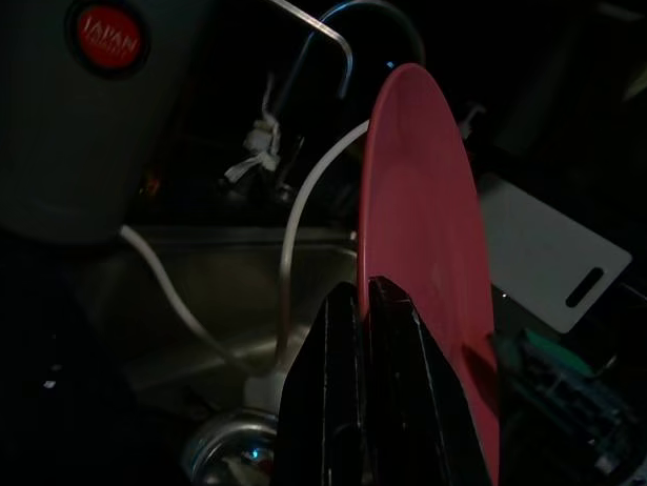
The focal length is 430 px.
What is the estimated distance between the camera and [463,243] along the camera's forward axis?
235 mm

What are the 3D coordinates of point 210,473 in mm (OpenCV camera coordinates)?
(-106, 218, 405)

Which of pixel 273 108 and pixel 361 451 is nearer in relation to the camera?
pixel 361 451

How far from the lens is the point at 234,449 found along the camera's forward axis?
42.6cm

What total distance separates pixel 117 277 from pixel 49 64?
0.206m

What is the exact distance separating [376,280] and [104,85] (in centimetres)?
27.1

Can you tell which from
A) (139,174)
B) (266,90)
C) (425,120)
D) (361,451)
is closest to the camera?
(361,451)

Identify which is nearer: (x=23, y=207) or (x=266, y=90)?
(x=23, y=207)

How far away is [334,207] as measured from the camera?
756 millimetres

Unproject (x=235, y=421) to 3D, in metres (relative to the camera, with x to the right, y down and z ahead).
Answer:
(-0.091, 0.183, 0.440)

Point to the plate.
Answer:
(419, 247)

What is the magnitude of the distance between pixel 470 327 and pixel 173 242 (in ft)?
1.127

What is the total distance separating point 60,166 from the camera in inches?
12.12

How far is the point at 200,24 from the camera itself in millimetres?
312

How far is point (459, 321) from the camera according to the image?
22.8 centimetres

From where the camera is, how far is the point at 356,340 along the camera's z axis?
3.19 inches

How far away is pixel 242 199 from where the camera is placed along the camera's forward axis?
0.590 metres

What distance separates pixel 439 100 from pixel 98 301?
1.217ft
